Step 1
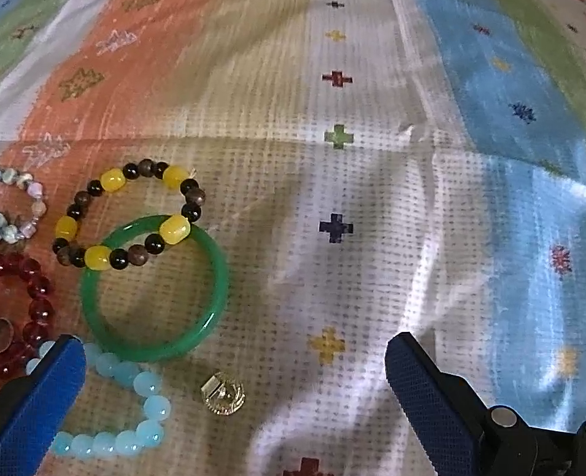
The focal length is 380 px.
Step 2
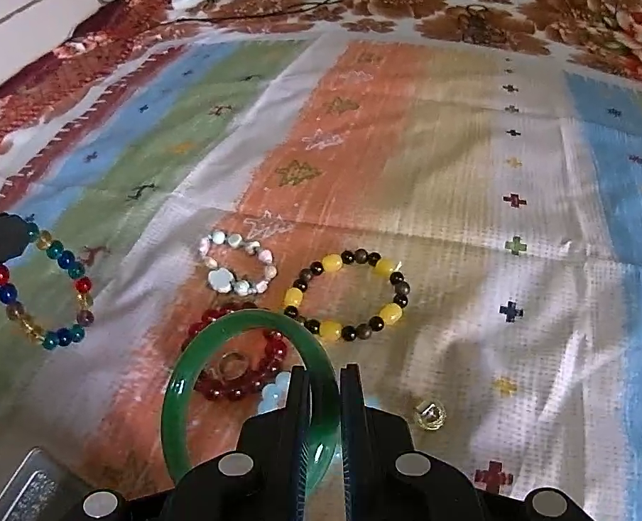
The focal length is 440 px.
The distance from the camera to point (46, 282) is 33 centimeters.
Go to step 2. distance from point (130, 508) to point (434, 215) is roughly 31 centimeters
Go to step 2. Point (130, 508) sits 6 centimeters from the camera.
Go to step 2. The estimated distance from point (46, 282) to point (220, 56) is 47 centimeters.
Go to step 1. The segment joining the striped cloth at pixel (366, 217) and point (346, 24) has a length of 19 centimeters.
